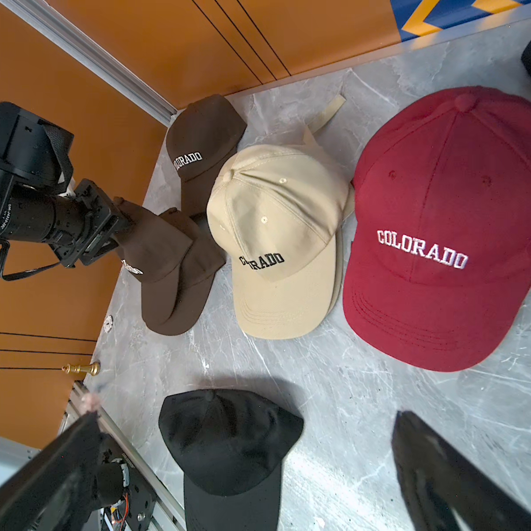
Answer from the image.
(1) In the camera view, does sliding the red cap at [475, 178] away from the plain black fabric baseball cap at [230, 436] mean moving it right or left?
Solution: right
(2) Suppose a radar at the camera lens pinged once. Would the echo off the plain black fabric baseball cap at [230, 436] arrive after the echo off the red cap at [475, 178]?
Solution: yes
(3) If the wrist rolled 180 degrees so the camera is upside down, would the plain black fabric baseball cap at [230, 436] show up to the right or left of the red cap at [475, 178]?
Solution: right
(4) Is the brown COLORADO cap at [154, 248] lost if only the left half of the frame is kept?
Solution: no
